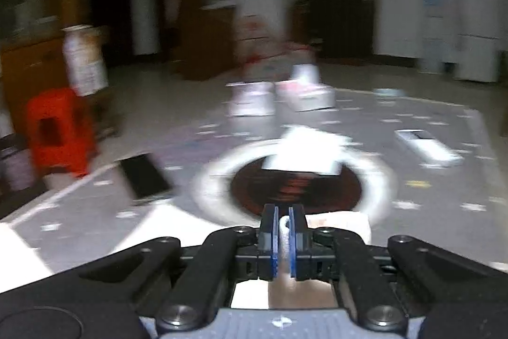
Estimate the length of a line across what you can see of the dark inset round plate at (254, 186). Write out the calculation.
True size ≈ 21.4 cm
Edges: (230, 187), (360, 184)
Size in the image = √((360 − 230)² + (187 − 184)²) = 130 px
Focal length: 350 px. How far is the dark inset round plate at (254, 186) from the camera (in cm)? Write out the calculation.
Depth = focal length × true size / size in the image = 350 × 21.4 / 130 = 57.6 cm
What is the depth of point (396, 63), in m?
4.705
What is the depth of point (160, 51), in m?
4.722
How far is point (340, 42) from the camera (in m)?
4.844
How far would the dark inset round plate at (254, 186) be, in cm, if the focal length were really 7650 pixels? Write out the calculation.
Depth = focal length × true size / size in the image = 7650 × 21.4 / 130 = 1259.3 cm
